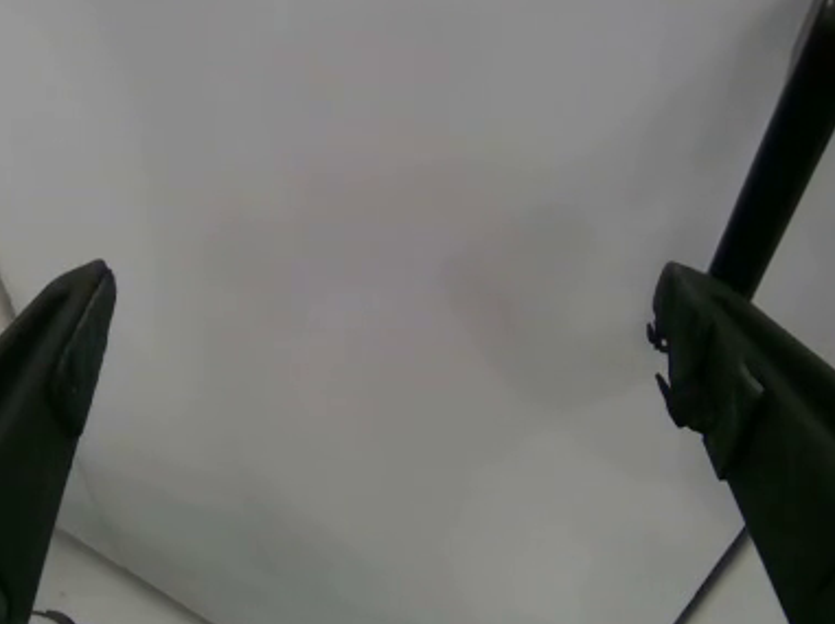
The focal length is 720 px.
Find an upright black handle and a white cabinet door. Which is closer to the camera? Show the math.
Upright black handle: at (803, 128), depth ~ 14.7 cm
White cabinet door: at (367, 237), depth ~ 23.3 cm
Depths: 14.7 < 23.3
Closer to the camera: upright black handle
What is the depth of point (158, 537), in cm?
53.8
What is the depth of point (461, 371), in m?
0.250
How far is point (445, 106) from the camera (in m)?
0.189
